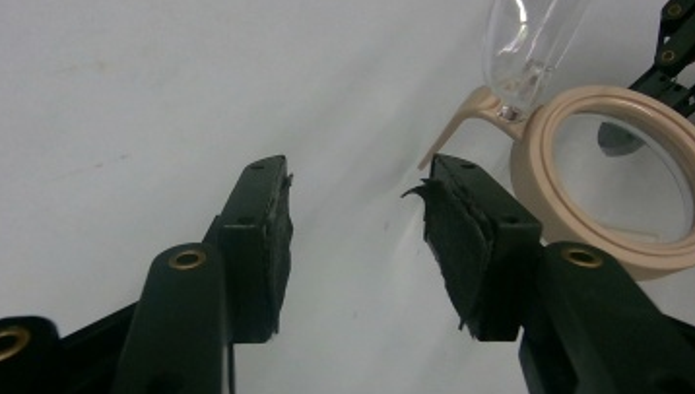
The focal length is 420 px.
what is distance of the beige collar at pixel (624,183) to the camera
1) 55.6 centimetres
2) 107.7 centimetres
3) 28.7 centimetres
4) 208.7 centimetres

3) 28.7 centimetres

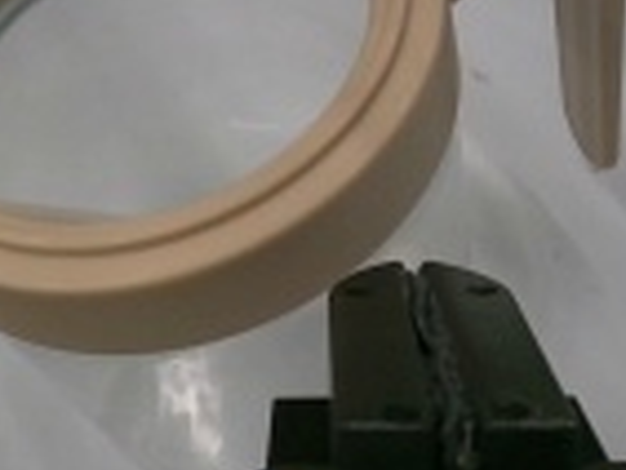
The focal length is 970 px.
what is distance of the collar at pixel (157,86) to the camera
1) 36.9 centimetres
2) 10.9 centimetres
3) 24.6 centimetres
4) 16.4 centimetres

3) 24.6 centimetres

